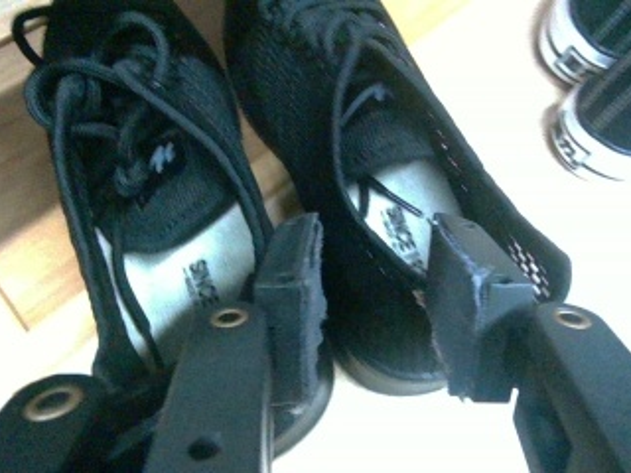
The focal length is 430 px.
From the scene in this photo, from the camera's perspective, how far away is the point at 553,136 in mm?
261

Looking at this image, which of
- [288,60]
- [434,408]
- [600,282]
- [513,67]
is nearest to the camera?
[288,60]

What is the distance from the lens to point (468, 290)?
7.8cm

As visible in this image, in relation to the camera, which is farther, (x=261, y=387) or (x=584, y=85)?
(x=584, y=85)

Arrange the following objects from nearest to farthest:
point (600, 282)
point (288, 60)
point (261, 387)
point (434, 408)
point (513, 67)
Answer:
point (261, 387) < point (288, 60) < point (434, 408) < point (600, 282) < point (513, 67)

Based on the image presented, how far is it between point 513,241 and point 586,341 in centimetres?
6.7

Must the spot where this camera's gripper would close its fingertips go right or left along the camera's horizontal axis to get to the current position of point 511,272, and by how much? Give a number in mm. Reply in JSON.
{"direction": "right", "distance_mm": 21}

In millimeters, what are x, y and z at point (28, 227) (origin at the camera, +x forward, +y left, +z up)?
(245, 160, 5)

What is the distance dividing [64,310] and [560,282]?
0.224m

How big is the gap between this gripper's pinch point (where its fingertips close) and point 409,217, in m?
0.051

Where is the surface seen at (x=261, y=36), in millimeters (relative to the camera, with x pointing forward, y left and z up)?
(191, 24, 89)

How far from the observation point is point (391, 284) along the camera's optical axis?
14.5cm

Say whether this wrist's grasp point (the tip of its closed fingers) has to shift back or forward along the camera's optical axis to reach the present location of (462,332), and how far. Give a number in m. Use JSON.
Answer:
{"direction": "back", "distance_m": 0.031}

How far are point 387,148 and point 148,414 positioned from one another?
12.5 cm

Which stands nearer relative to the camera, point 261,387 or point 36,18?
point 261,387

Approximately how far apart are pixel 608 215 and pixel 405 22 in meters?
0.189

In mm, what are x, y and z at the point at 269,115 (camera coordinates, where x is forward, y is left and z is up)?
(196, 21, 55)

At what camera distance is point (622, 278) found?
0.232 m

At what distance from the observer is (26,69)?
28.9cm

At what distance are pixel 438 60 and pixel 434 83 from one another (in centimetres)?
2.1

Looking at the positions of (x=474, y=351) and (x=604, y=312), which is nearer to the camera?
(x=474, y=351)

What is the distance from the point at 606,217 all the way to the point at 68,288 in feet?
1.008

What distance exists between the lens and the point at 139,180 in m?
0.167

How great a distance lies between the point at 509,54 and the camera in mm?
296

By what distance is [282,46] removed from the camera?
183 mm

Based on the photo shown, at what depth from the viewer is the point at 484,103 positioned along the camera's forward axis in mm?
280

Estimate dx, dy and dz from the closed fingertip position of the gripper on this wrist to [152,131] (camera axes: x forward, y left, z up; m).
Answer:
(0.052, 0.076, 0.047)
